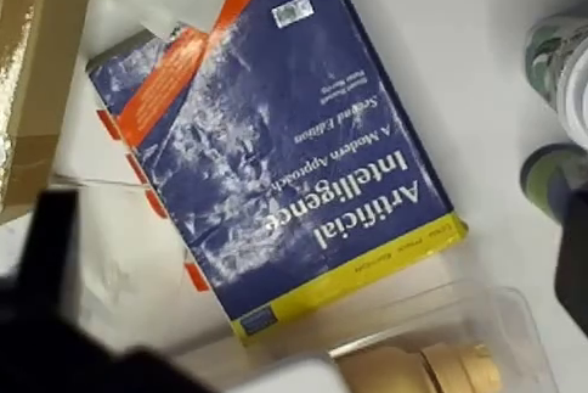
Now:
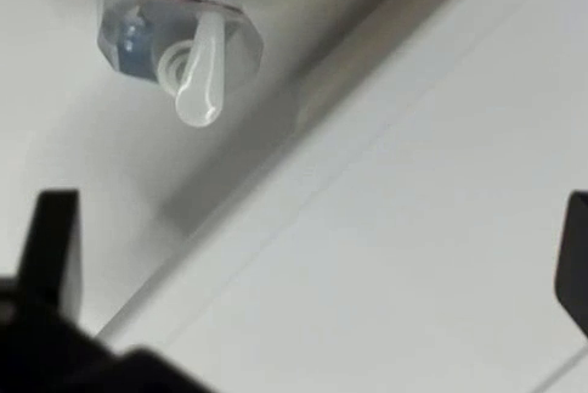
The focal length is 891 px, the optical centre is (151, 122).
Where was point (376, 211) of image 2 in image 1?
out of view
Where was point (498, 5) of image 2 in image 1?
out of view
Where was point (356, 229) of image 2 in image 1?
out of view
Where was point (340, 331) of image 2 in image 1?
out of view
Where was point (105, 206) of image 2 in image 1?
out of view
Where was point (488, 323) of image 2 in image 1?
out of view
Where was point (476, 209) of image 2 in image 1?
out of view
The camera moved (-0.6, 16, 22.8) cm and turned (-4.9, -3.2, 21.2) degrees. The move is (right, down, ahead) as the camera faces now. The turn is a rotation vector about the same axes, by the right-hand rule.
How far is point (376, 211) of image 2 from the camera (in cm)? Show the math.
In image 1: out of view, so can't triangulate
Depth by eye ≈ 42.3 cm
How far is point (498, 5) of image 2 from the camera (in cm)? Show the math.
In image 1: out of view, so can't triangulate
Depth by eye ≈ 38.9 cm
